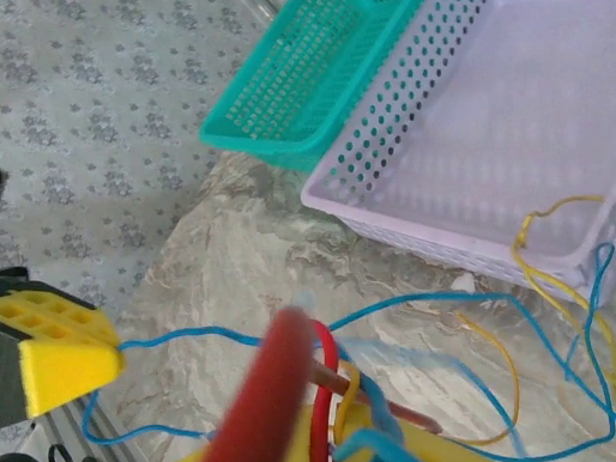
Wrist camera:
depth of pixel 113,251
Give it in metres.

Around 0.767 m

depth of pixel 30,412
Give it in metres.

Around 0.196 m

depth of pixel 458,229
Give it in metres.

Around 0.396 m

